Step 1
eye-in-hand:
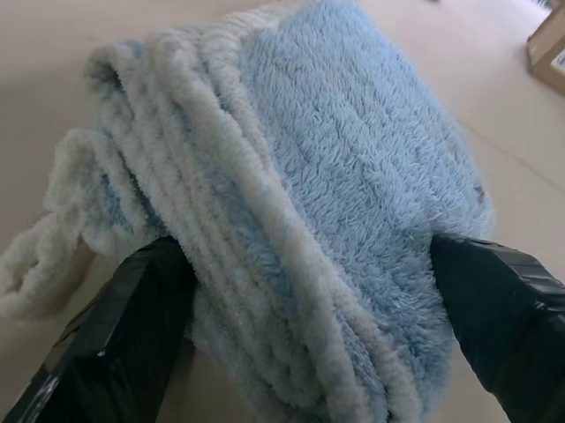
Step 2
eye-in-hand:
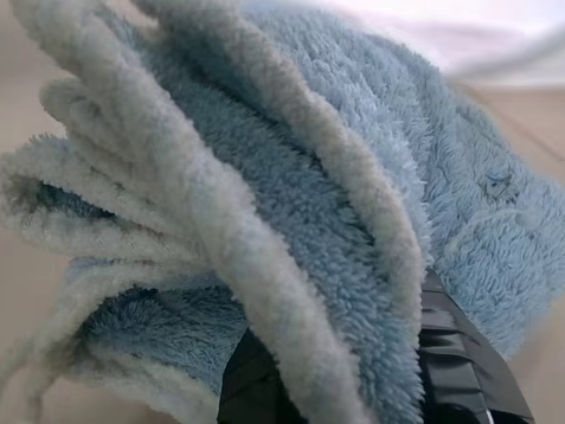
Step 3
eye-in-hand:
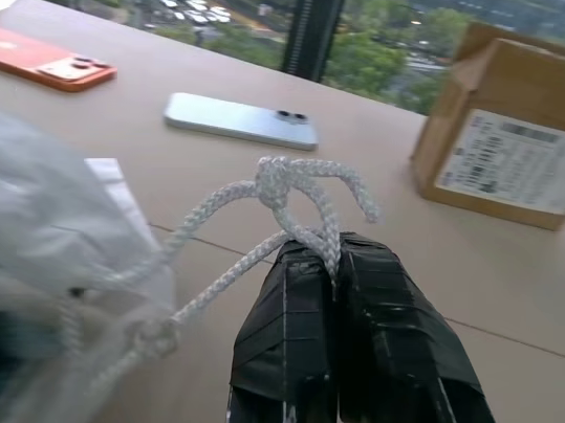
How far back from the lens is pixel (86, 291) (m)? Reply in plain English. Around 0.120 m.
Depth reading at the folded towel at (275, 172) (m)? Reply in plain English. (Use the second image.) 0.060 m, roughly.
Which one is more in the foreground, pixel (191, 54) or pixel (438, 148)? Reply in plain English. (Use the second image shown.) Pixel (191, 54), by the look of it.
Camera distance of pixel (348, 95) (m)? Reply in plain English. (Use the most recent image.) Roughly 0.586 m.
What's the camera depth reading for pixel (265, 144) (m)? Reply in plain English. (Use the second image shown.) Looks like 0.061 m.
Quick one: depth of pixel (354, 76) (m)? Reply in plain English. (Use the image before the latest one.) 0.079 m, roughly.
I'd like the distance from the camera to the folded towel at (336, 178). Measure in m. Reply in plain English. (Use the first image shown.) 0.088 m, roughly.
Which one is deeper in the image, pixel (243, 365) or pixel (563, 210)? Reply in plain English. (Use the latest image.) Pixel (563, 210), it's more distant.
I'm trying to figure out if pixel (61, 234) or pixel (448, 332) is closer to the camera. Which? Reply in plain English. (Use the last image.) Closer: pixel (448, 332)
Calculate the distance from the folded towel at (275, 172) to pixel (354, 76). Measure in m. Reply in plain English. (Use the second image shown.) Approximately 0.029 m.
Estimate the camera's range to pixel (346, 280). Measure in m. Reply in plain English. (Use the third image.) I'd say 0.073 m.
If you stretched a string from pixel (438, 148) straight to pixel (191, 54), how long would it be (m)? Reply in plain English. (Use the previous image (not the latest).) 0.060 m
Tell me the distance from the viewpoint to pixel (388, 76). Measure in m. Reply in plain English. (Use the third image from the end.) 0.113 m.
